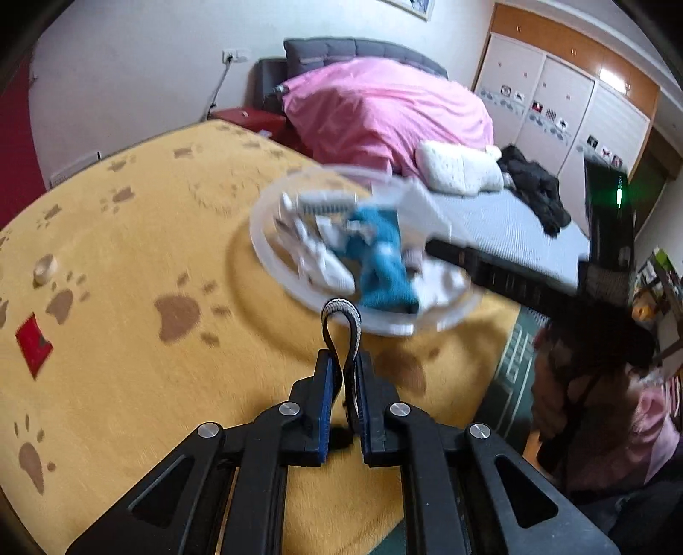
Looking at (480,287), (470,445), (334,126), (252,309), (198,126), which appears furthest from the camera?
(334,126)

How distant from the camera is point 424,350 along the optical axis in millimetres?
197

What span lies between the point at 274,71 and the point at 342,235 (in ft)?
5.702

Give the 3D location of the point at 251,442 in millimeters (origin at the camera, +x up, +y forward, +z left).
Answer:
(-43, 63, 26)

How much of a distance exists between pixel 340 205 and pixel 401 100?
3.641 ft

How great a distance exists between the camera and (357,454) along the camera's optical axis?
139mm

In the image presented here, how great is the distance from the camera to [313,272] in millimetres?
200

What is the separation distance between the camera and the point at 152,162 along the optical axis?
313 mm

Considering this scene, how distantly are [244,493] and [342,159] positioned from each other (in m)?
1.127

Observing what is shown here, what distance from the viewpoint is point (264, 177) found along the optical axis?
317 mm

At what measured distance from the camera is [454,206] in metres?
1.027

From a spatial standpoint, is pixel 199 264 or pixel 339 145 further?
pixel 339 145

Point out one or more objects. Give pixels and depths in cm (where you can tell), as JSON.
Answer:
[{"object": "translucent bowl", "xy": [273, 256], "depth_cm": 18.2}, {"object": "red square", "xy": [34, 343]}, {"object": "yellow paw-print cloth", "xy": [128, 239], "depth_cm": 20.6}, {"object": "blue cloth", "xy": [379, 265], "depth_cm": 19.0}, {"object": "small wooden ring", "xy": [44, 269]}, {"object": "grey woven band", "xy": [342, 325]}]

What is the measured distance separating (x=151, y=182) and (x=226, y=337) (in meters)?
0.280

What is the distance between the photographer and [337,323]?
7.70 inches

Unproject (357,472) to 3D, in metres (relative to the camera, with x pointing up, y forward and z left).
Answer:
(-0.109, 0.131, -0.010)

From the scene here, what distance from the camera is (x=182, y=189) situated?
0.895ft

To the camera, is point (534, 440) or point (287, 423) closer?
point (287, 423)
